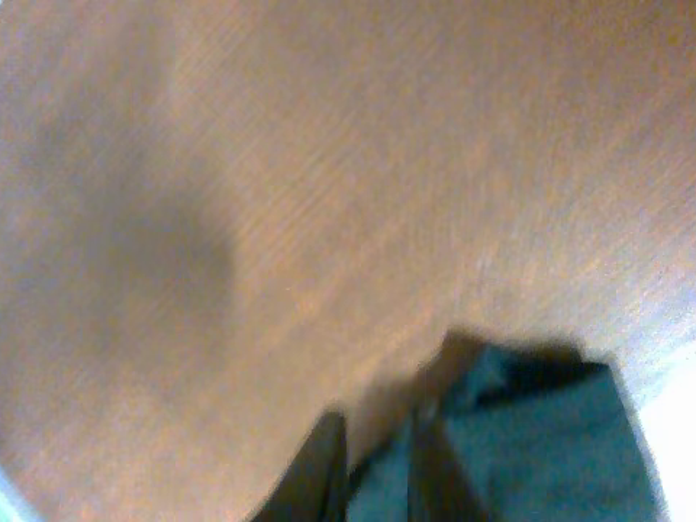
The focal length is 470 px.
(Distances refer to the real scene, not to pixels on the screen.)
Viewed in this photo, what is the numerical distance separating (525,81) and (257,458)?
228mm

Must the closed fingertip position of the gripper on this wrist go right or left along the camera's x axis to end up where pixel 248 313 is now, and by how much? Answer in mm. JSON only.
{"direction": "left", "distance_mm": 53}

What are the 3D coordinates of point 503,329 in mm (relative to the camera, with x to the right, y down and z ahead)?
(72, 32, 216)

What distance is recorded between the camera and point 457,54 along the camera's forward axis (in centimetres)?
22.4

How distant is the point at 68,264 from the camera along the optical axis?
27.6 cm

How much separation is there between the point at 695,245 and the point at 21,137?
1.201 ft

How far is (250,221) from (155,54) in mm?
113

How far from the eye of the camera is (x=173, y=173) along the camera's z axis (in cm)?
26.0

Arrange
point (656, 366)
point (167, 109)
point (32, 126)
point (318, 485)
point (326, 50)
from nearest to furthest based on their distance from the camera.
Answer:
point (318, 485), point (656, 366), point (326, 50), point (167, 109), point (32, 126)

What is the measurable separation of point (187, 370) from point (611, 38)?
0.26 m

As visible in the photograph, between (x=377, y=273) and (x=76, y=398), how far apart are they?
19.0cm

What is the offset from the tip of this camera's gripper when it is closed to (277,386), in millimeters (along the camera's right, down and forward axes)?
(-38, 30, 147)

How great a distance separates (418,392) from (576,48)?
0.17m

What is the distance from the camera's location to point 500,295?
0.22 metres

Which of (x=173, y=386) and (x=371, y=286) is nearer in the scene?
(x=371, y=286)

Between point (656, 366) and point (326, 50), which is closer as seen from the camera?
point (656, 366)

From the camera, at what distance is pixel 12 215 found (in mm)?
287

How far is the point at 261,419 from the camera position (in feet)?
0.80

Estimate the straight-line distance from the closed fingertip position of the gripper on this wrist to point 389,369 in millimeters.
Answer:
136

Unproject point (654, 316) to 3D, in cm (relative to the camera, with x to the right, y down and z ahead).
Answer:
(13.3, 2.4, 20.0)

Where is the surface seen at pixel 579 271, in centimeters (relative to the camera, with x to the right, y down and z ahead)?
(10.4, 0.5, 20.8)

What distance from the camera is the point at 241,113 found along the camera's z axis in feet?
0.82

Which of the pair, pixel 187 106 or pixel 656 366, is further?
pixel 187 106

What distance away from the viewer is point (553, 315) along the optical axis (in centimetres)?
21.1

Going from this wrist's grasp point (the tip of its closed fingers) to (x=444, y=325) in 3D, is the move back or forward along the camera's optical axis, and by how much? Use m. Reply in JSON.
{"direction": "forward", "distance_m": 0.127}

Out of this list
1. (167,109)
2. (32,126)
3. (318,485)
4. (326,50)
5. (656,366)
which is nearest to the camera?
(318,485)

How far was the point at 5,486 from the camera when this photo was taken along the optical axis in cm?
28.2
